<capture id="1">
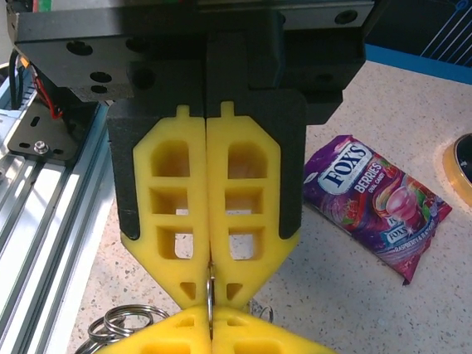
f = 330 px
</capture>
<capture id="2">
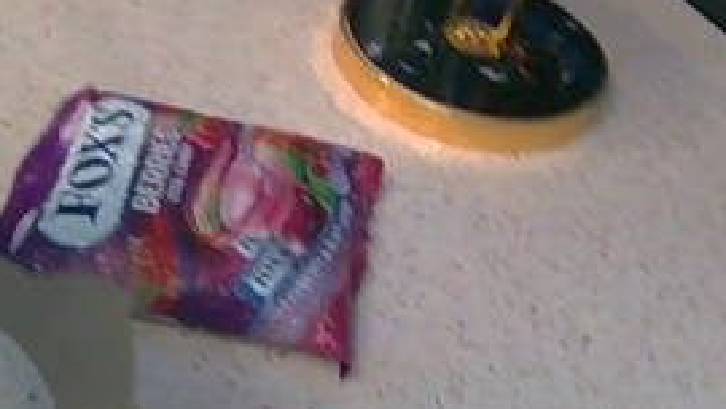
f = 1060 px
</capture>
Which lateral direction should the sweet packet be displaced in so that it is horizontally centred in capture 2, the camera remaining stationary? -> right
